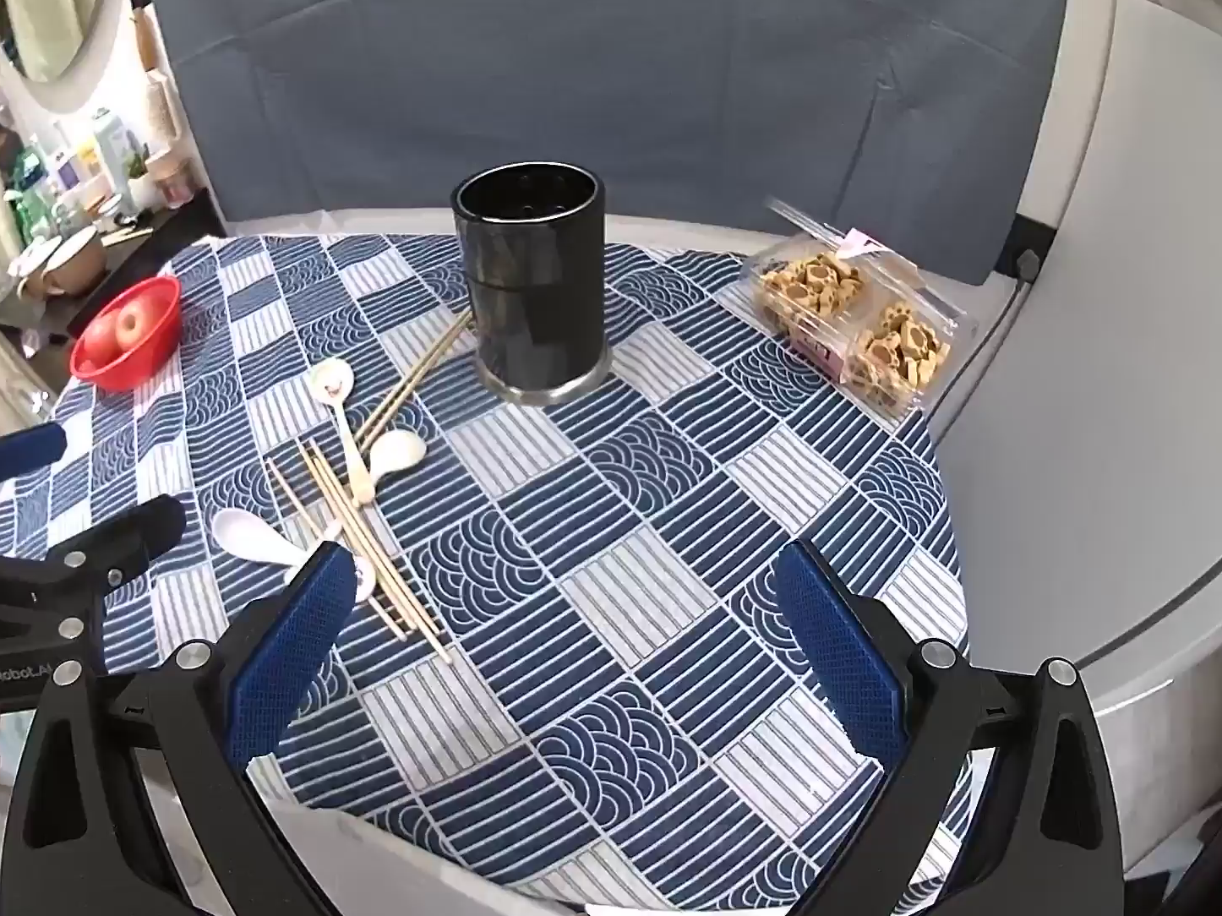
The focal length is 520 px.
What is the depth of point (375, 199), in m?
0.647
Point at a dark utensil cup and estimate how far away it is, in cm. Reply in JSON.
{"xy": [534, 232], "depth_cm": 31.0}
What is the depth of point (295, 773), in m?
0.225
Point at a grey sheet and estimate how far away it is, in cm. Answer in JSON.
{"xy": [830, 26], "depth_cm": 35.8}
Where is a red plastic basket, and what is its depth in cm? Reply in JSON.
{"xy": [135, 366], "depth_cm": 43.2}
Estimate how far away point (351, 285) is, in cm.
54.8
